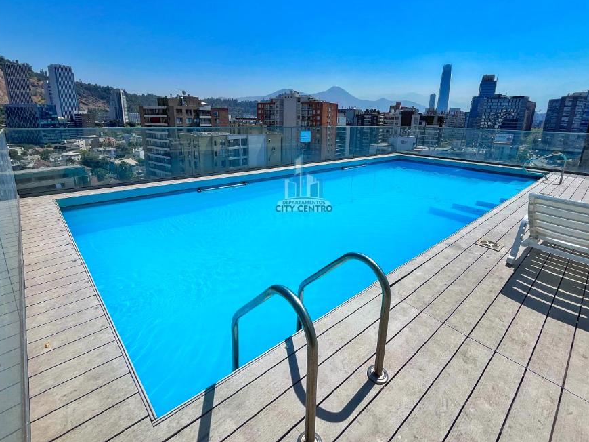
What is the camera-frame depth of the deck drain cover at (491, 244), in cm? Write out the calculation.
Opposite edges: (477, 241), (501, 248)
Actual span across the line of sight ≈ 30.3 cm
Span in the image = √((501 − 477)² + (248 − 241)²) = 25 px
Focal length ≈ 270 px
Depth = focal length × actual span / span in the image = 270 × 30.3 / 25 = 327.2 cm
